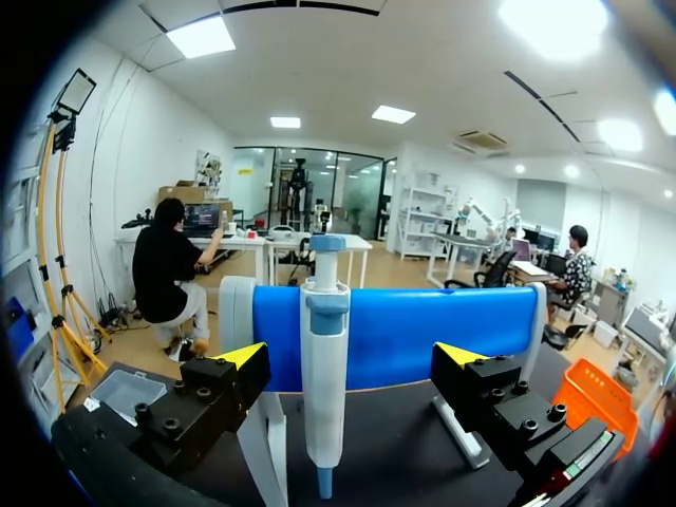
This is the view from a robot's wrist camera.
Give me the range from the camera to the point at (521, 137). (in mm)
I'd say 2327 millimeters.
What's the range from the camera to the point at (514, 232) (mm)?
I'd estimate 2452 millimeters.
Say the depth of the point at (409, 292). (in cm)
It's 14.9 centimeters away.
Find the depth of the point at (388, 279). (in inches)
It's 126.6 inches away.
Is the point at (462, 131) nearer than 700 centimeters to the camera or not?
yes
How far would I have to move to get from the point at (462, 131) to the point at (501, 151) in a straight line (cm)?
~103.3 centimeters
